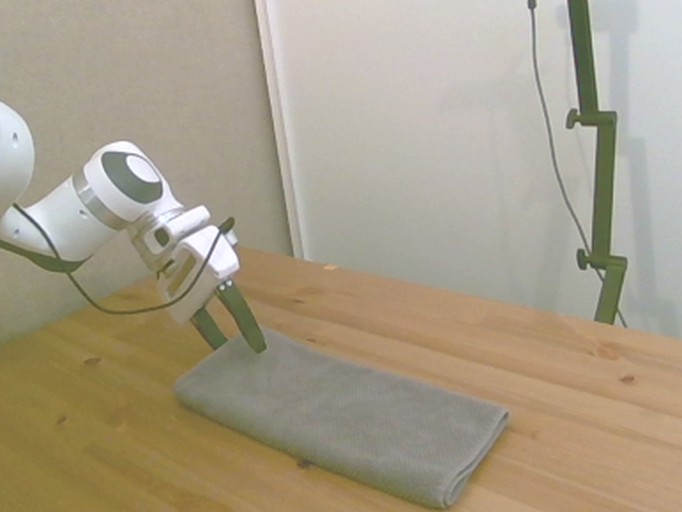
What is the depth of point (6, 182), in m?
0.68
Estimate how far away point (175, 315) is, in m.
1.00
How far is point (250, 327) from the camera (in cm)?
89.9
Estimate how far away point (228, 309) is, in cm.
90.2
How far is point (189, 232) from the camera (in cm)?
89.6
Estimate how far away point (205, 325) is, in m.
0.97
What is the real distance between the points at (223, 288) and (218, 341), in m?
0.11
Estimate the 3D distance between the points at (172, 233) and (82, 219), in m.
0.11
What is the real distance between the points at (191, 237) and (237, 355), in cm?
19.9
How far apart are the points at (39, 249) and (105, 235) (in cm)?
7.8
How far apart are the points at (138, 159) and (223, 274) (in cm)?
18.7
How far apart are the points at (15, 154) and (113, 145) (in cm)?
29.0
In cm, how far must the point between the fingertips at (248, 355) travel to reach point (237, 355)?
4.1
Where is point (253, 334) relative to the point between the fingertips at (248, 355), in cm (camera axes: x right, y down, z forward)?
1.1, -3.7, -3.6
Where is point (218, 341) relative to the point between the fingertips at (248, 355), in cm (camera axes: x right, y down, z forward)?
-4.5, -1.0, 3.4
